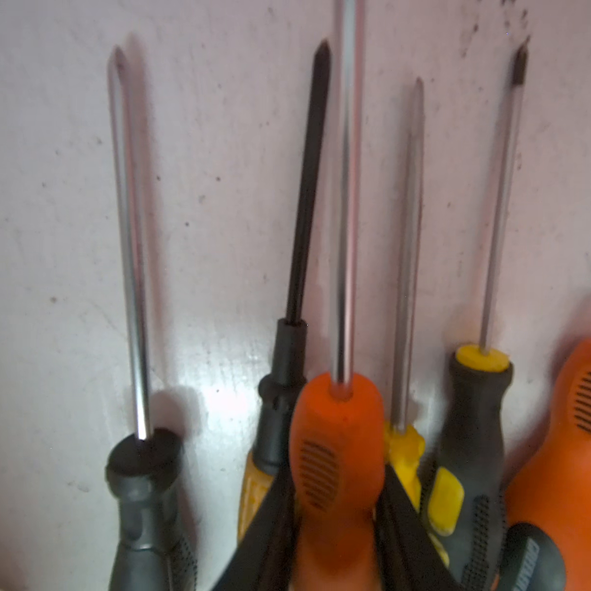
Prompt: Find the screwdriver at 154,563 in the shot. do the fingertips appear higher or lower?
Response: higher

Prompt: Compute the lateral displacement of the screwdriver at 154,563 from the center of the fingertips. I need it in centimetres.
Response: left by 5.9

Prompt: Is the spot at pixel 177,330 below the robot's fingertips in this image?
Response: no

